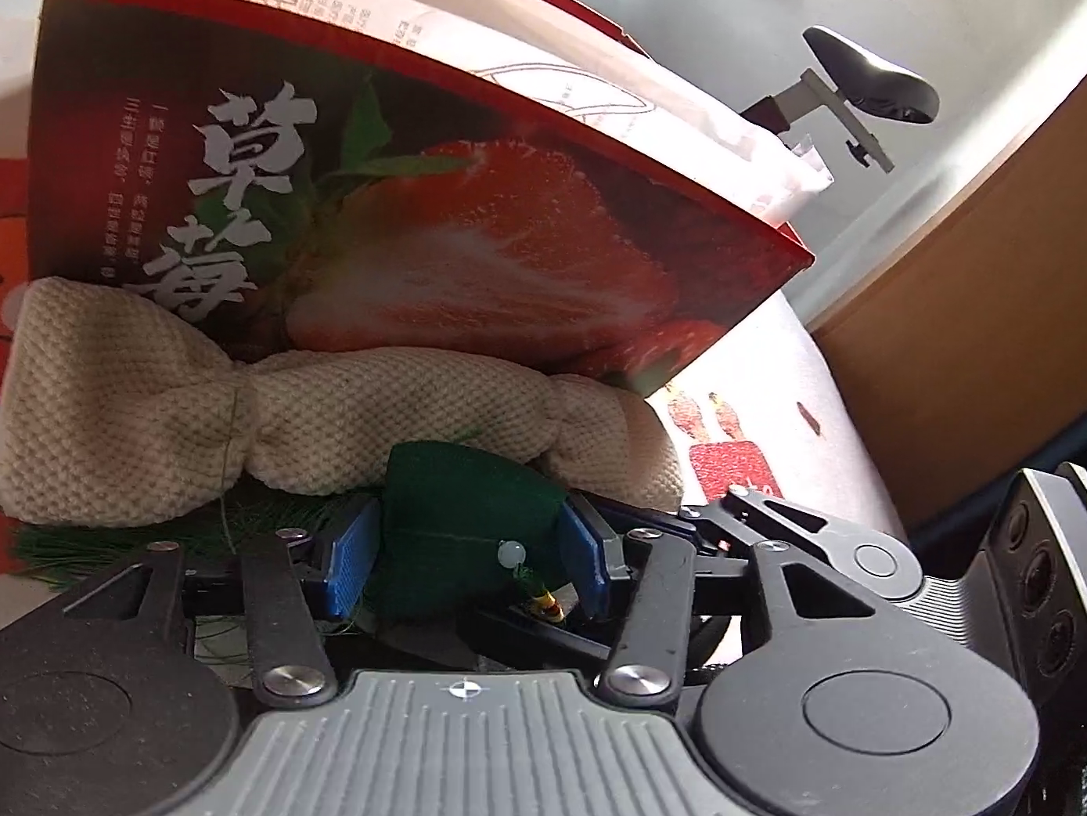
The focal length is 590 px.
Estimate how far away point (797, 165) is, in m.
0.19
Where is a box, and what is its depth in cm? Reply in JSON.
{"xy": [400, 217], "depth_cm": 16.6}
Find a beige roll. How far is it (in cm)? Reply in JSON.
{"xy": [290, 420], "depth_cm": 17.3}
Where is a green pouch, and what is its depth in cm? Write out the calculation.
Pixel: (470, 530)
Opposite edges: (463, 445), (465, 607)
Size in pixels = √((465 - 463)² + (607 - 445)²) = 162 px
True size ≈ 4.6 cm
Distance = focal length × true size / size in pixels = 590 × 4.6 / 162 = 16.8 cm
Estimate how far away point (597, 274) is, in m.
0.21
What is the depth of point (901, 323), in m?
0.51
